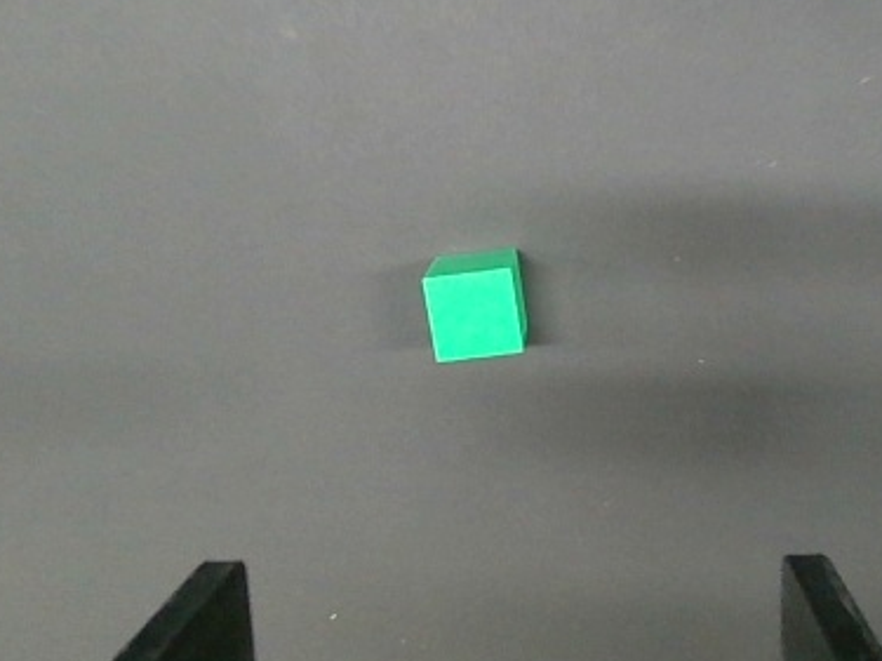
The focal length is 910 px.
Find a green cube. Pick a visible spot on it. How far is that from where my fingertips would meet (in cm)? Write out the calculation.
Where the fingertips would meet: at (519, 618), depth ≈ 16.4 cm
Green cube: at (471, 292), depth ≈ 35.1 cm
Forward = object depth - fingertip depth = 35.1 - 16.4 = 18.7 cm
Right of the fingertips ≈ -3.0 cm
Down from the fingertips ≈ -5.5 cm
Distance = sqrt(forward^2 + right^2 + down^2) = sqrt(18.7^2 + (-3.0)^2 + (-5.5)^2) = 19.7 cm
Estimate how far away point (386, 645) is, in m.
0.422
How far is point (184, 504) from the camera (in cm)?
40.5
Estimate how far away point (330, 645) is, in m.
0.422
